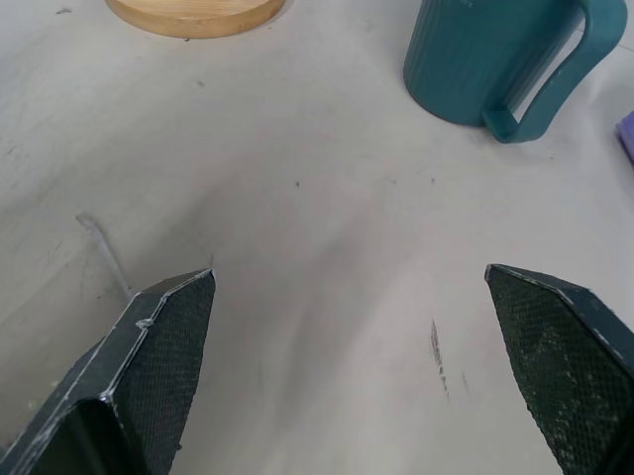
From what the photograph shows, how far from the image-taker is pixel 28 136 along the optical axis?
7.59 inches

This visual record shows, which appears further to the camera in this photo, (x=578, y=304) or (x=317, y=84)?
(x=317, y=84)

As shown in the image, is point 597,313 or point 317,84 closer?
point 597,313

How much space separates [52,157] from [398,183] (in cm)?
17.1

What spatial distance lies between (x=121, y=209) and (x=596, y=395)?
0.589 ft

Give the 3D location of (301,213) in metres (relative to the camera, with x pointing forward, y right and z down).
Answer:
(0.184, -0.005, -0.011)

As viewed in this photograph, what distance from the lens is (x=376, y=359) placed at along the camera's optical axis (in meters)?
0.153

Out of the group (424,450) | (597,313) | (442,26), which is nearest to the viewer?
(597,313)

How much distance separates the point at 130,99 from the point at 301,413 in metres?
0.183

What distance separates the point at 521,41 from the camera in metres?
0.179

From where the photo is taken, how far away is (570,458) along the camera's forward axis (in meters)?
0.069

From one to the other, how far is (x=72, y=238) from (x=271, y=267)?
8.7 cm

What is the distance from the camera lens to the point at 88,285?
0.158 metres

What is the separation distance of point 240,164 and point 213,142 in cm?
2.0

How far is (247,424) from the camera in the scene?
0.447ft

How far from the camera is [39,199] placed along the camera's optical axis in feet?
0.576

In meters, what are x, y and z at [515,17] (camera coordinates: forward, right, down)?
(0.171, 0.090, -0.097)

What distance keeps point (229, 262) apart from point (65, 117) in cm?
12.2

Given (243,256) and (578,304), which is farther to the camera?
(243,256)

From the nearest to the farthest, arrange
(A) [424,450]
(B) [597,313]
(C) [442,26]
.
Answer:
(B) [597,313]
(A) [424,450]
(C) [442,26]

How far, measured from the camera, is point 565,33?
0.583 feet

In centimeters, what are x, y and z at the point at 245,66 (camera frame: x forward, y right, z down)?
(23.2, -4.0, -10.2)

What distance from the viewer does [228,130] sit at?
0.206 metres
